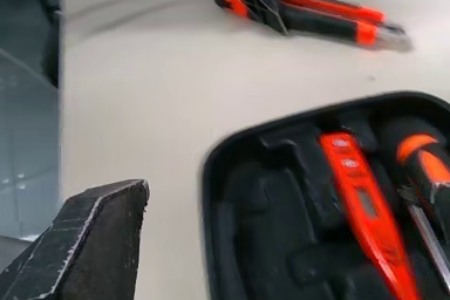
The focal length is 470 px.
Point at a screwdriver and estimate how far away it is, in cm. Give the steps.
Location: (374, 225)
Edges: (359, 242), (396, 224)
Size in the image = sqrt((396 - 359)^2 + (242 - 224)^2) = 41 px
Real size: about 1.9 cm
Distance = focal length * real size / size in the image = 470 * 1.9 / 41 = 21.8 cm
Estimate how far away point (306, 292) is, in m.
0.214
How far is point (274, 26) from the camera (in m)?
0.360
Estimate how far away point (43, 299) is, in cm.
5.8
